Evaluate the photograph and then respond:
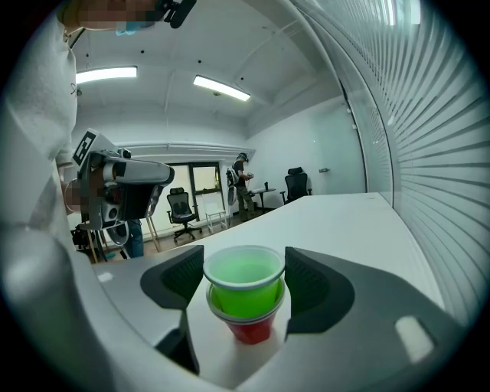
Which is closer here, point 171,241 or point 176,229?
point 171,241

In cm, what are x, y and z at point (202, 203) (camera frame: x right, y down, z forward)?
(-133.2, 36.2, 350.9)

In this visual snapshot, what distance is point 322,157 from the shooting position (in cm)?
228.1

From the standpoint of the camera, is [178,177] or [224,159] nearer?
[178,177]

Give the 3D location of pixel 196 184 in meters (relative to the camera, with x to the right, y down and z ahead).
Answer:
(-1.518, -0.215, 3.467)

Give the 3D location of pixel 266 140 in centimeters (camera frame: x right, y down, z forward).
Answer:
(66.9, -162.5, 346.5)

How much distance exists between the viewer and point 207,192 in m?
3.662

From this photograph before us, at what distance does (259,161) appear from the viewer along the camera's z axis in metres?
3.824

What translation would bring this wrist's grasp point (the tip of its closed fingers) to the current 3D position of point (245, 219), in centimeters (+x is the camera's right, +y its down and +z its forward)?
(1.9, 69.7, 298.7)

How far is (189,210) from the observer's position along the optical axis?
9.073 ft

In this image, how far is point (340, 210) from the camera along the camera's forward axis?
484 millimetres

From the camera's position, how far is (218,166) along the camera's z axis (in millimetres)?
3872

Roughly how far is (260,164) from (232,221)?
2052 millimetres

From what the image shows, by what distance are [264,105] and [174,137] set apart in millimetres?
2943

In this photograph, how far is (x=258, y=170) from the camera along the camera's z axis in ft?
12.861

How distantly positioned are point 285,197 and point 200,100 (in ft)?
12.067

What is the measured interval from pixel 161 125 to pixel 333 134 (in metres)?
4.148

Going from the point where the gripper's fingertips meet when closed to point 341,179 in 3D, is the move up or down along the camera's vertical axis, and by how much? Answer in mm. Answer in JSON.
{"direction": "up", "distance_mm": 327}

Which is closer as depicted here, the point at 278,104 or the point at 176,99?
the point at 176,99

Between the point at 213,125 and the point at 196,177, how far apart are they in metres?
1.736

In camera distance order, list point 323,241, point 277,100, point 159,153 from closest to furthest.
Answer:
1. point 323,241
2. point 159,153
3. point 277,100

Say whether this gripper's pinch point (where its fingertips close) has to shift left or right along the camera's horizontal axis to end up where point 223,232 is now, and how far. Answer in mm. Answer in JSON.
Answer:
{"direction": "left", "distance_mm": 84}

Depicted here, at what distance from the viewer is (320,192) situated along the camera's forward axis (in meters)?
2.430

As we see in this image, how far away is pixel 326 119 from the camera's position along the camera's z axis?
6.595ft

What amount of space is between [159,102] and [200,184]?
265.3 centimetres

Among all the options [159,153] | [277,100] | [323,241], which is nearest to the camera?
[323,241]

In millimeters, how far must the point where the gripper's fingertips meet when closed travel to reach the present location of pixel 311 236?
328
